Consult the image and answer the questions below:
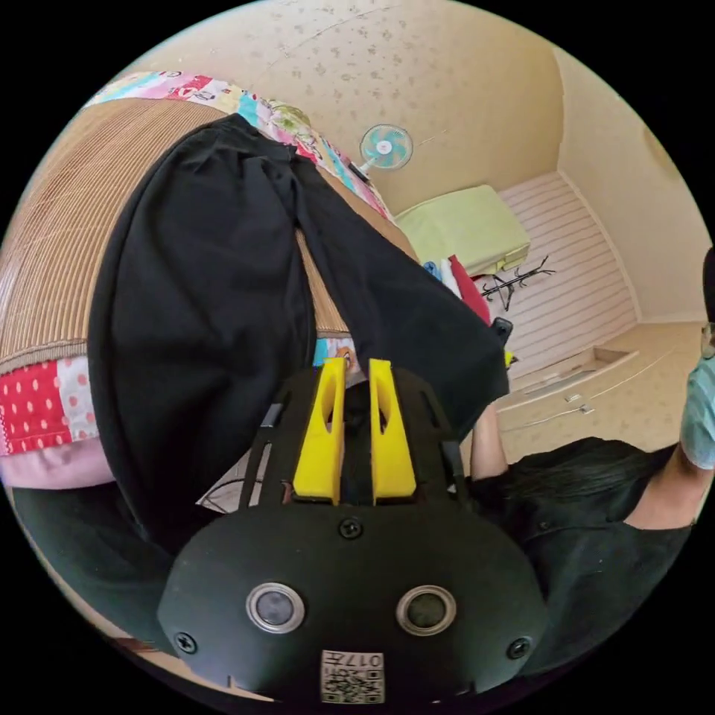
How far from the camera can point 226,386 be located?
19.4cm

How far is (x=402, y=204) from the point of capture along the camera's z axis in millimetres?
2002

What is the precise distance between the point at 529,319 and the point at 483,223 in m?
1.282

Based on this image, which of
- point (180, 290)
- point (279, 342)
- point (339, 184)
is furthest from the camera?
point (339, 184)

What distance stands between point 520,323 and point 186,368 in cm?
299.2

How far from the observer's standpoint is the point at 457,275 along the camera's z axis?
2.733 ft

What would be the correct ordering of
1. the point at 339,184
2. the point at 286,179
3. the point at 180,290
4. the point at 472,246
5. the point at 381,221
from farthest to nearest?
the point at 472,246, the point at 381,221, the point at 339,184, the point at 286,179, the point at 180,290

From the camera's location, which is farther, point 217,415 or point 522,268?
point 522,268

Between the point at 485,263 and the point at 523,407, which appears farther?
the point at 485,263

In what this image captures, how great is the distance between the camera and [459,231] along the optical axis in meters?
1.922

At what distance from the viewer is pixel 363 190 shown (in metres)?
1.105

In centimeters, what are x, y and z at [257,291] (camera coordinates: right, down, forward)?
(-13.9, -9.7, 25.2)

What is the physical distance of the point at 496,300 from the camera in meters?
2.244

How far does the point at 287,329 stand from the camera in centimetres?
27.5

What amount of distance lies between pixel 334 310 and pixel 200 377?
0.258m

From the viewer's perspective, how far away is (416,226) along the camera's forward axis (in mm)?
2104

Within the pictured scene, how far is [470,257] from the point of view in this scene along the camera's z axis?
75.75 inches

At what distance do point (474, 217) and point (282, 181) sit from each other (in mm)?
2405

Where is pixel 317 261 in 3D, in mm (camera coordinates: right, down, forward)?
(-86, -200, 377)

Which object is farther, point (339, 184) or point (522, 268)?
point (522, 268)

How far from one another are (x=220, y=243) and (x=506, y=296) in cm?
282.1

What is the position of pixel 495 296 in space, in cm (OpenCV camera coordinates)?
(165.7, -83.7, 223.8)

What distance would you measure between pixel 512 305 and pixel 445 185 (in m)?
1.647
